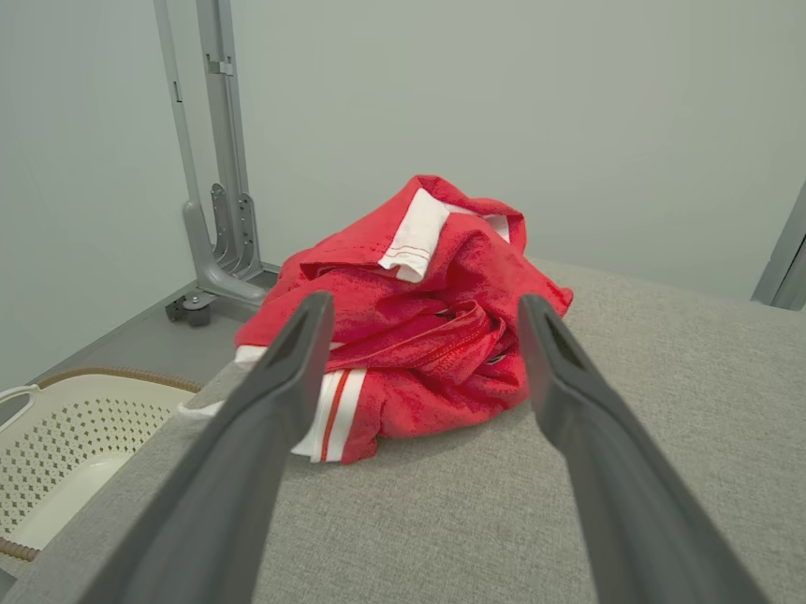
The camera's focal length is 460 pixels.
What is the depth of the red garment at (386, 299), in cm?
26.5
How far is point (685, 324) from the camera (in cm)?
39.1
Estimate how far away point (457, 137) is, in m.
0.771
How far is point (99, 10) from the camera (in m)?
0.640
